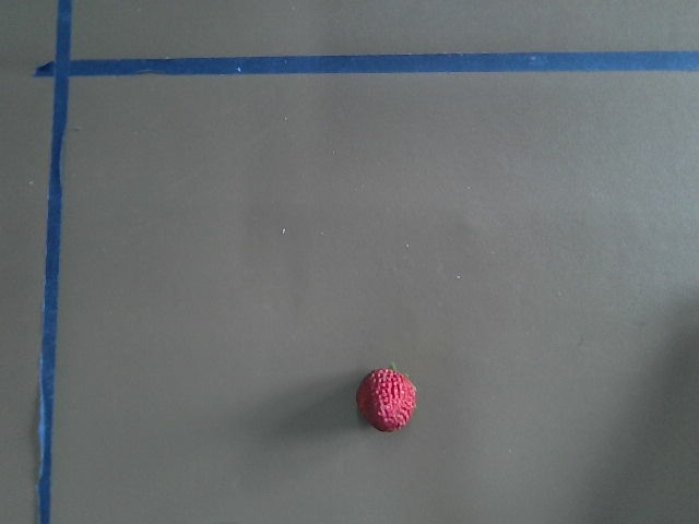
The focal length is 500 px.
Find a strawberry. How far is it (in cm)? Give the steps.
Pixel: (387, 395)
Edge pixels: (365, 377), (409, 421)
Apparent size = sqrt((409 - 365)^2 + (421 - 377)^2) = 62 px
True size: about 3.2 cm
Depth = focal length * true size / apparent size = 500 * 3.2 / 62 = 25.8 cm
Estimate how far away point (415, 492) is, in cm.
28.0
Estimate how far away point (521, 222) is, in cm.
27.2
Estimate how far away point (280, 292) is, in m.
0.290
